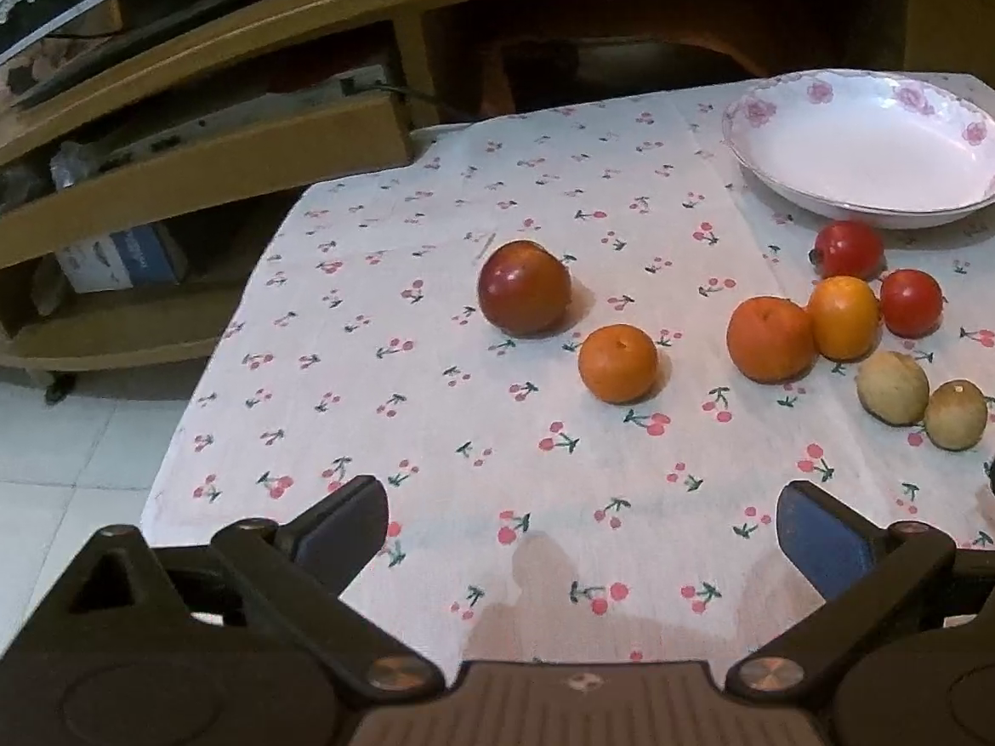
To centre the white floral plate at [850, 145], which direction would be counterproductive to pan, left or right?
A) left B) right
A)
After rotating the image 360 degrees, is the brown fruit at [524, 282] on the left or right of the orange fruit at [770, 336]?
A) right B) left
B)
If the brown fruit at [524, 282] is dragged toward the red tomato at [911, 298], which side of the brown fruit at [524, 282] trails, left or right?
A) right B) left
B)
